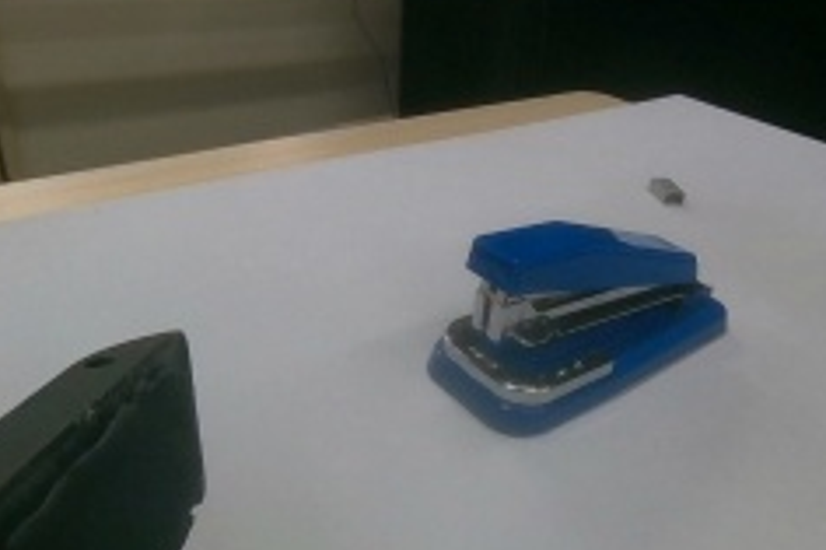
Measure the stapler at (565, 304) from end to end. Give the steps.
True size ≈ 10.9 cm
Opposite edges: (434, 380), (671, 244)
Size in the image = √((671 − 434)² + (380 − 244)²) = 273 px
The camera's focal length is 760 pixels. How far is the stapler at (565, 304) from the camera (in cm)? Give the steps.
Distance = focal length × true size ÷ size in the image = 760 × 10.9 ÷ 273 = 30.3 cm
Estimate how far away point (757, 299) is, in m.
0.37
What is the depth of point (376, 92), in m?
1.90
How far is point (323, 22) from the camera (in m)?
1.71
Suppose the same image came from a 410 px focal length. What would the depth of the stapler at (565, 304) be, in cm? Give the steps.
Distance = focal length × true size ÷ size in the image = 410 × 10.9 ÷ 273 = 16.4 cm
